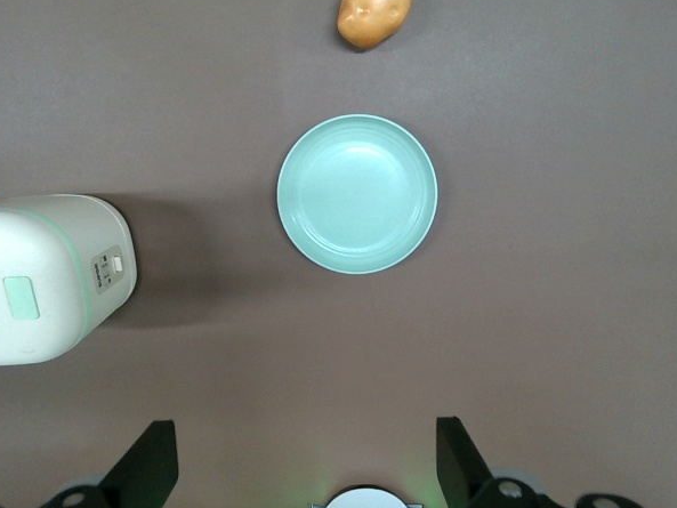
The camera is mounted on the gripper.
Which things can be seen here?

A light teal plate, a white appliance, a tan potato-like object and black gripper fingers are in view.

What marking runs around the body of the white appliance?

A thin mint-green line

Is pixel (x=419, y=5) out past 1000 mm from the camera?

No

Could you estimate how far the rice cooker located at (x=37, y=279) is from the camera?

The range from the camera to the rice cooker located at (x=37, y=279) is 418 mm.

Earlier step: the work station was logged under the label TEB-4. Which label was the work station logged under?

The work station was logged under the label TEB-4.

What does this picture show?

A robot gripper's view looks down on a plain grey-brown surface with a round plate, a white appliance and a smooth tan object on it.

